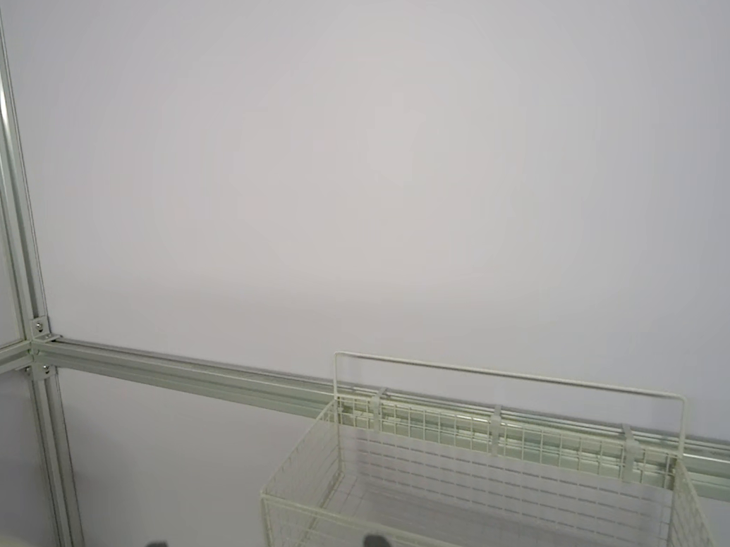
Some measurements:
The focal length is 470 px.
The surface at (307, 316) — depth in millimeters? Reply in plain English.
About 490 mm.
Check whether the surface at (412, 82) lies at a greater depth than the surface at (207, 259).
No
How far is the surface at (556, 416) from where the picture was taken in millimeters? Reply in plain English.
Its depth is about 435 mm.
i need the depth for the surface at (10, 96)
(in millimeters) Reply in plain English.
Somewhere near 570 mm.
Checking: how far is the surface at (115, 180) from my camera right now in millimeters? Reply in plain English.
Roughly 541 mm from the viewpoint.
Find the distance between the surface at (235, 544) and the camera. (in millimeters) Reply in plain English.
585 mm from the camera.
